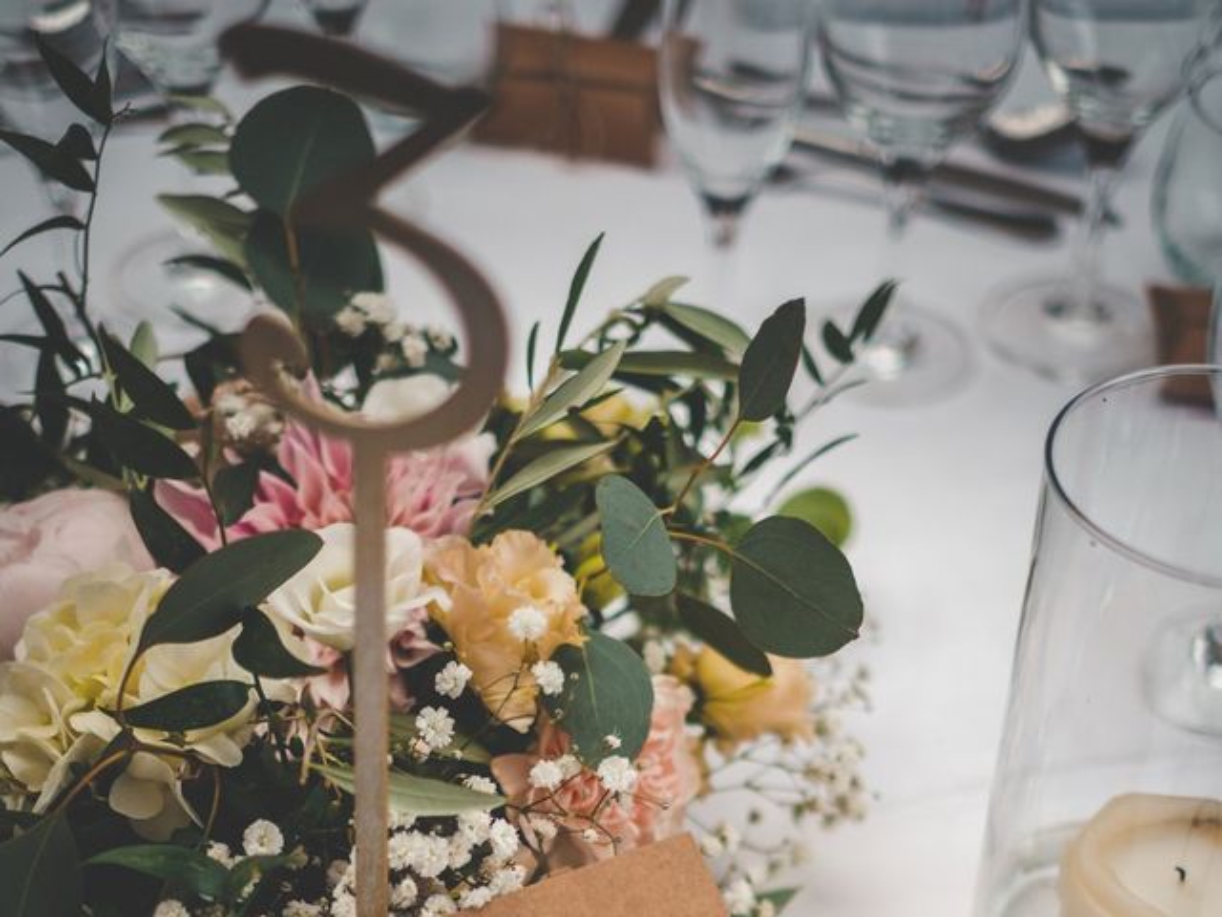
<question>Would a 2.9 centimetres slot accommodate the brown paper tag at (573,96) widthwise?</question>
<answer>No.</answer>
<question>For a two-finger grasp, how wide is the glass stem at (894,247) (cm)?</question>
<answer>Around 0.9 centimetres.</answer>
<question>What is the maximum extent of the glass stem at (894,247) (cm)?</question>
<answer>Around 8.6 centimetres.</answer>
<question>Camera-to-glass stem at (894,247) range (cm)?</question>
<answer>Around 90.8 centimetres.</answer>
